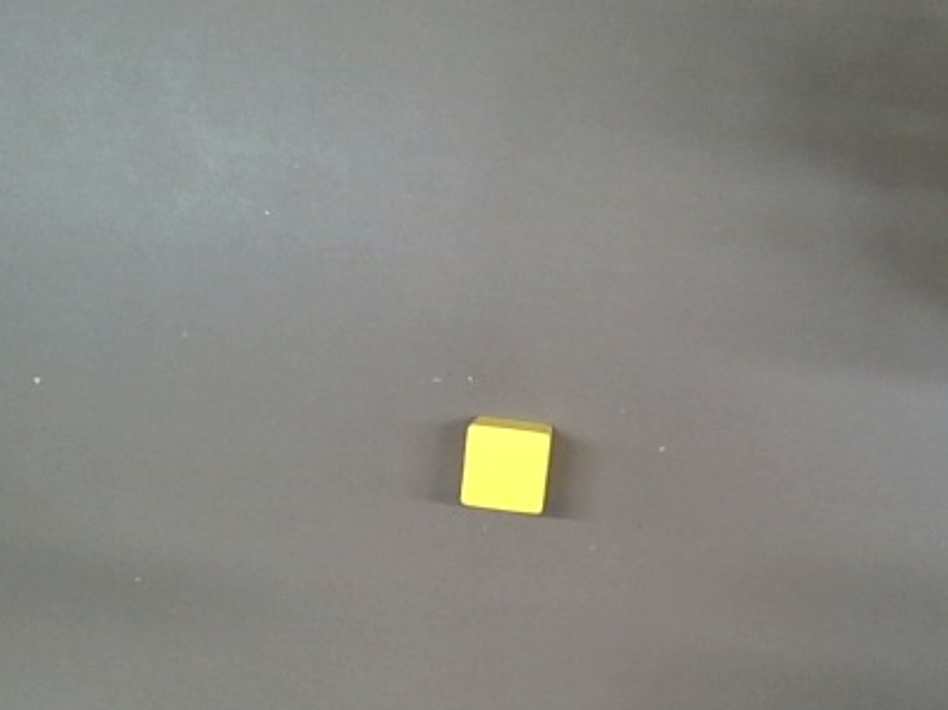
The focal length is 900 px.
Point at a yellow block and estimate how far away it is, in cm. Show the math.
Pixel: (508, 452)
Edges: (500, 510), (511, 420)
Apparent size = sqrt((511 - 500)**2 + (510 - 420)**2) = 91 px
True size ~ 5.5 cm
Depth = focal length * true size / apparent size = 900 * 5.5 / 91 = 54.4 cm
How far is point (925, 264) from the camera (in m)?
0.563
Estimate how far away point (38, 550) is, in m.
0.613
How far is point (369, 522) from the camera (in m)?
0.601
